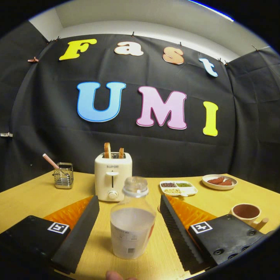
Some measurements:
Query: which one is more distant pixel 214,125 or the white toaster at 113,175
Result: Pixel 214,125.
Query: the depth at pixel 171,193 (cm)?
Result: 42.9cm.
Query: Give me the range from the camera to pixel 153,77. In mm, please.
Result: 823mm.
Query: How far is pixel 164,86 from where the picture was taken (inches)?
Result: 33.0in.
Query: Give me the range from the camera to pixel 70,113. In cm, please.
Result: 69.2cm.
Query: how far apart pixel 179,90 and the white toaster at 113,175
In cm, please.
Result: 83.1cm.
